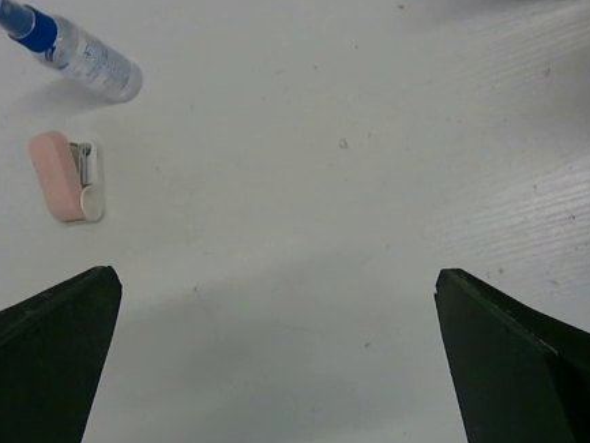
Prompt: Set the gripper width for the pink stapler: how wide is it?
Response: ~0.044 m.

Prompt: Find the distance between the pink stapler and the camera.
Response: ~0.362 m.

Prompt: Looking at this picture, how long is the pink stapler?
Response: ~0.061 m.

